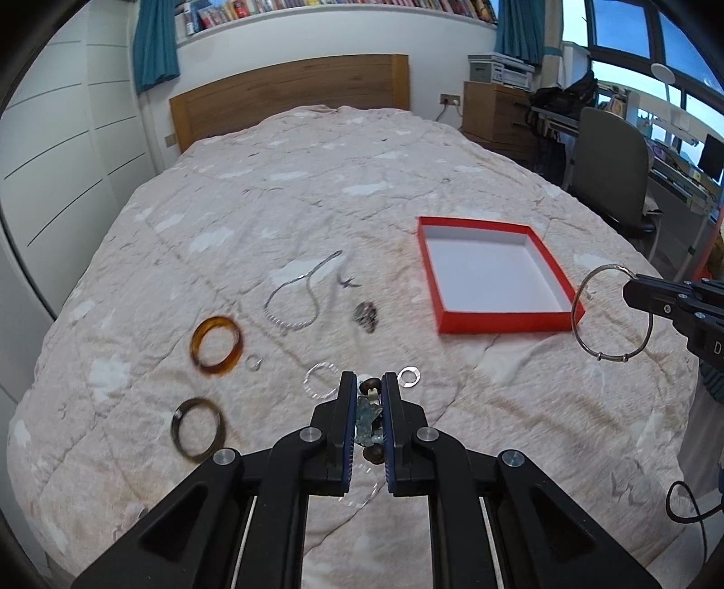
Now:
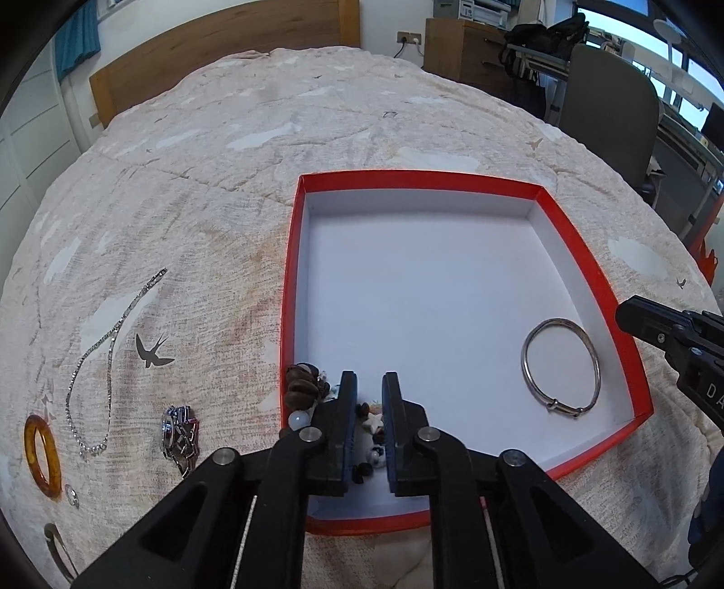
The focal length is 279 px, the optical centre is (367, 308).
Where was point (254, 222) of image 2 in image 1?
[389, 236]
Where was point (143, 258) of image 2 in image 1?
[316, 244]
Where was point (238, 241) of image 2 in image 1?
[387, 242]
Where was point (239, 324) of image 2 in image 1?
[397, 273]
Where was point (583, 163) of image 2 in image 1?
[572, 212]
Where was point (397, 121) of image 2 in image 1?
[451, 187]
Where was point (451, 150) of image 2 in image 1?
[485, 208]
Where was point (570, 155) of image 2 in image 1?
[564, 206]
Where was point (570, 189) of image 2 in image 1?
[556, 229]
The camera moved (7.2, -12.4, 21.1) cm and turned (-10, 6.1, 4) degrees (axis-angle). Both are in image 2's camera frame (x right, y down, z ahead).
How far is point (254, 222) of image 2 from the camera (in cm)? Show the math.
Match in image 1: (389, 236)
Lens distortion: too large to triangulate
Depth by eye: about 20.7 cm
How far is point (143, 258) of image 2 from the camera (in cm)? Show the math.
Match in image 1: (316, 244)
Lens distortion: too large to triangulate
Depth by eye: about 19.4 cm
